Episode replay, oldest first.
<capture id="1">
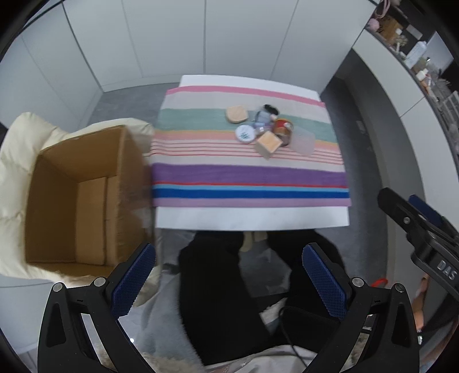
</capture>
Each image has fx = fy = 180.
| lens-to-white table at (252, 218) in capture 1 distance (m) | 0.43 |
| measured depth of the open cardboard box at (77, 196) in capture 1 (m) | 0.42 |
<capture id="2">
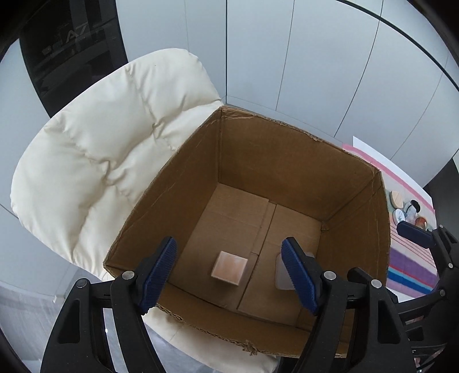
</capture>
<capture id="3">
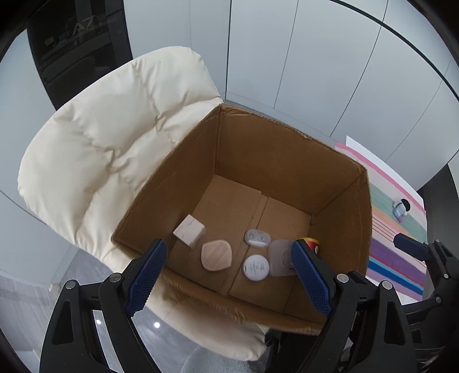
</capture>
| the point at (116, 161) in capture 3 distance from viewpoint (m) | 0.32 |
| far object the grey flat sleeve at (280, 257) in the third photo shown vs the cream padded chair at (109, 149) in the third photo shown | grey flat sleeve |
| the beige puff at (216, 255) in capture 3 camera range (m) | 0.34 |
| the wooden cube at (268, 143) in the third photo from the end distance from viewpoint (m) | 0.43 |
